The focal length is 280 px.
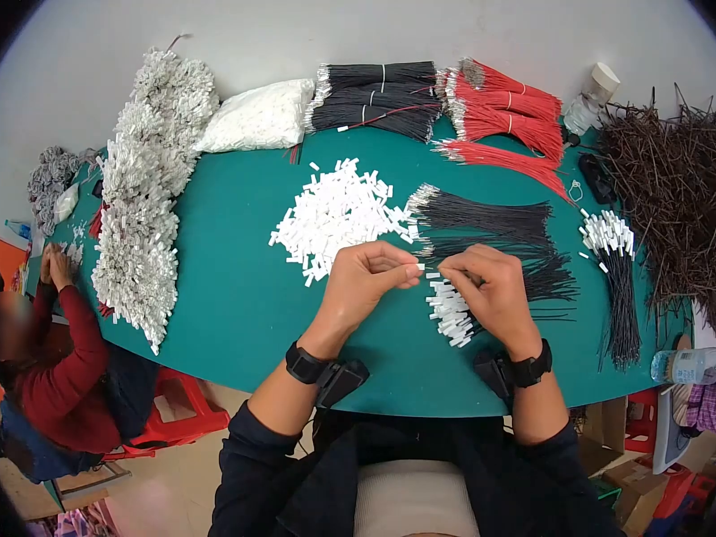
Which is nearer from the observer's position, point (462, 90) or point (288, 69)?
point (462, 90)

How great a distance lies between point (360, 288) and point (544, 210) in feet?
1.102

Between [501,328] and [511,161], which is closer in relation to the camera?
[501,328]

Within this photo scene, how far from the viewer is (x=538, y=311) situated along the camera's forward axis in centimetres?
34.3

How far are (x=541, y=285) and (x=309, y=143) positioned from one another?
451 mm

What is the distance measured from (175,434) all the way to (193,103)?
3.583 feet

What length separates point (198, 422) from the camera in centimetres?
89.1

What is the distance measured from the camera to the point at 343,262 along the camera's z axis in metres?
0.299

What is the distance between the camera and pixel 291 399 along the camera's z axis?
291mm

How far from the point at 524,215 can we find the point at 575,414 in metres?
1.087

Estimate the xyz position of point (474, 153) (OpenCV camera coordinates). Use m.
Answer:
(0.191, -0.191, 0.400)

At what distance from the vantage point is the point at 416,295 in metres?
0.365

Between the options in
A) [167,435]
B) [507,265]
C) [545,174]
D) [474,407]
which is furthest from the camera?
[167,435]

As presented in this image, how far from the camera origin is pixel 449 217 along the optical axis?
1.246 feet

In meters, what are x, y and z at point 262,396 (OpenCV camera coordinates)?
(-0.116, 0.153, 0.294)

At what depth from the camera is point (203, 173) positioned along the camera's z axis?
1.544 feet

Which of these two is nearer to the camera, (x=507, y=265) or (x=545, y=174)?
(x=507, y=265)

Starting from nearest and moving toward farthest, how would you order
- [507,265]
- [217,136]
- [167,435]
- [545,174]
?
[507,265] < [545,174] < [217,136] < [167,435]

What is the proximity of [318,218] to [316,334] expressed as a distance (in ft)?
0.611

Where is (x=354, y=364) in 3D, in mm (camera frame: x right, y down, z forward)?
(-5, 107, 296)

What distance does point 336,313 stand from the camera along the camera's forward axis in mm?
284

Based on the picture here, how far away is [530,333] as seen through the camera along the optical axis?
251 mm

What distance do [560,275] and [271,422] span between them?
0.463 m
